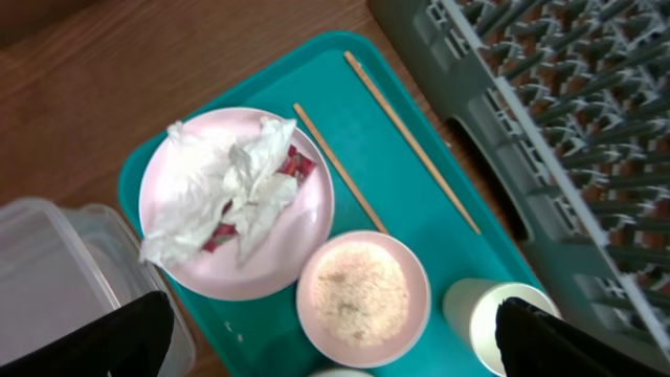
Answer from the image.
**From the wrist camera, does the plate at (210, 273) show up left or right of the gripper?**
Left.

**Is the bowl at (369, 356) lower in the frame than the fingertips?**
Yes.

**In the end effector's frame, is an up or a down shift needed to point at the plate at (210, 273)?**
Down.

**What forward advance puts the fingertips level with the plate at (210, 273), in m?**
Approximately 0.195 meters.

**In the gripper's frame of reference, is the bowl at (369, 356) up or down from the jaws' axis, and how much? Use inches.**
8.1 inches down.

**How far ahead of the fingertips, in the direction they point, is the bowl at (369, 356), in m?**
Approximately 0.144 meters.

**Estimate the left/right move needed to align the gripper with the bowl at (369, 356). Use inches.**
1.2 inches to the right.

